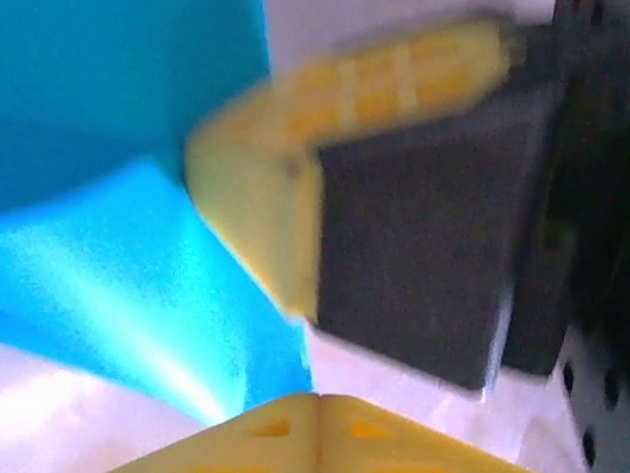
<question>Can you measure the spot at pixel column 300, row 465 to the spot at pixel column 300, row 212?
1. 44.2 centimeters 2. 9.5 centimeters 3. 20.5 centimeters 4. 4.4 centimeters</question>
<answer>4</answer>
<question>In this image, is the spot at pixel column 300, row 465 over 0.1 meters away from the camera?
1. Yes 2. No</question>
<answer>2</answer>
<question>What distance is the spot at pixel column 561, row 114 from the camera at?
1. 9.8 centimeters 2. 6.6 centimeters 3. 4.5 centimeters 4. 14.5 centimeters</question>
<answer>1</answer>
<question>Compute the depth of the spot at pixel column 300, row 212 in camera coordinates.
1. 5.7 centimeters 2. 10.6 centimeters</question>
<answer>2</answer>
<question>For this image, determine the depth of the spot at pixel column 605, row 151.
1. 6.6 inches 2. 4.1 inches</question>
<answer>2</answer>
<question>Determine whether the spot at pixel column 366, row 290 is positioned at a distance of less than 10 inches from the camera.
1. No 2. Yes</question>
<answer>2</answer>
